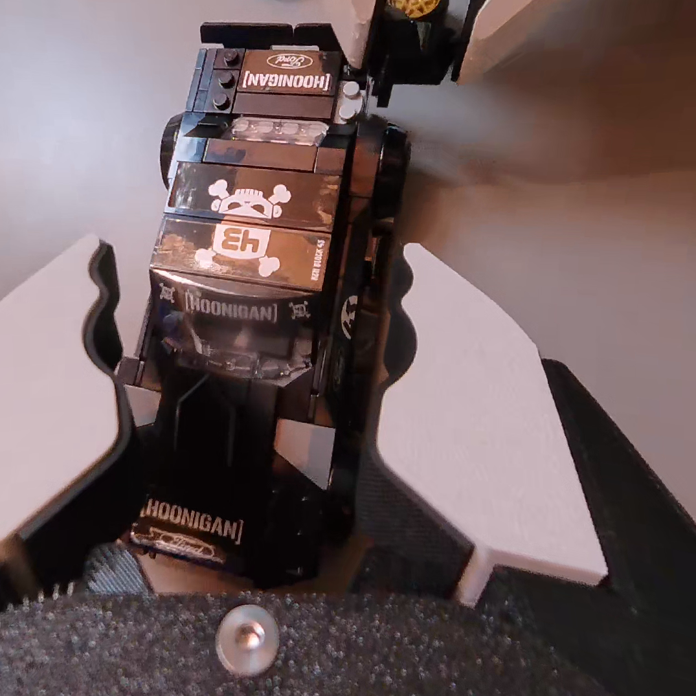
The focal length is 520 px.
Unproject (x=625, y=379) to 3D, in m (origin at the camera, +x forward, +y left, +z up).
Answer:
(0.171, -0.078, -0.007)

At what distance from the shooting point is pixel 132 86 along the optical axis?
0.604 ft

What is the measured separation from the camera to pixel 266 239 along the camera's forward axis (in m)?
0.13

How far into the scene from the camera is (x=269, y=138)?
150 mm

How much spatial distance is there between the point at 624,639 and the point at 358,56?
135mm

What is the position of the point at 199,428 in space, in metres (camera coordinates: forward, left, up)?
(0.135, 0.040, -0.020)

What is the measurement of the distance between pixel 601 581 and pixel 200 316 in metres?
0.10

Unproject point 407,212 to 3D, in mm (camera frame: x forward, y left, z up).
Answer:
(178, -19, 47)

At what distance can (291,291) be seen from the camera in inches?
5.19

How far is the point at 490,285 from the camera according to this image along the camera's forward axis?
0.17 meters

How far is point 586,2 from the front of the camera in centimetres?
18.7

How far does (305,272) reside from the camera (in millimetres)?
132

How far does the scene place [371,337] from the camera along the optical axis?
167 mm

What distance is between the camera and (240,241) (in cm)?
13.4
